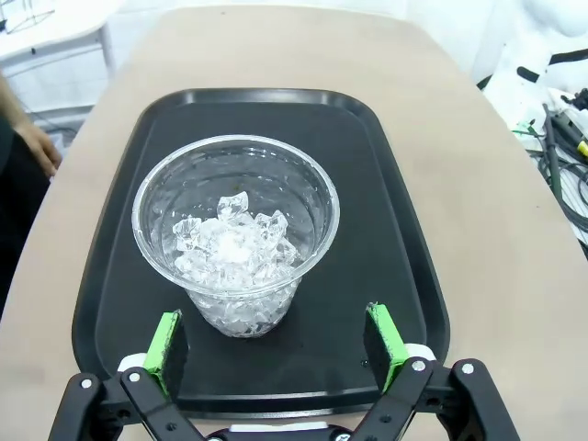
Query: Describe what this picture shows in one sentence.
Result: A clear plastic cup holding pieces of ice stands on a black tray on a light-coloured table, with a robot gripper reaching in from the bottom of the view.
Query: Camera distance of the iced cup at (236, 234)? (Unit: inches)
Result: 6.5 in
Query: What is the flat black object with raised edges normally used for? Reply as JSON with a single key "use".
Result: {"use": "carrying or serving food and drinks"}
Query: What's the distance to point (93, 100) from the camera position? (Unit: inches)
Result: 59.0 in
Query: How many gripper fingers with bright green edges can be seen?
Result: Two
